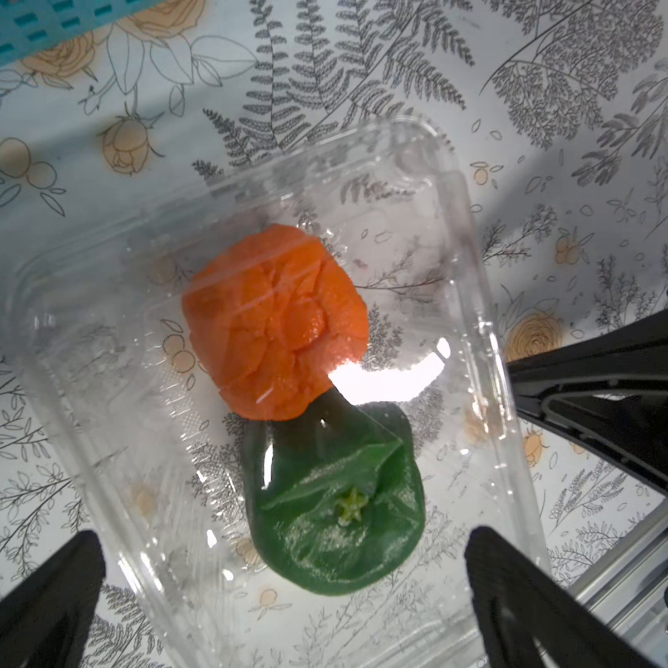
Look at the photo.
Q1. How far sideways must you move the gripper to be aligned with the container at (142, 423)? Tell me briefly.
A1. For the container at (142, 423): 58 mm to the left.

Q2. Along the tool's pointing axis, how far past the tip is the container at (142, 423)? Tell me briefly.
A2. 63 mm or so.

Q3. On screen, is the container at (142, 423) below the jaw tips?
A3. No.

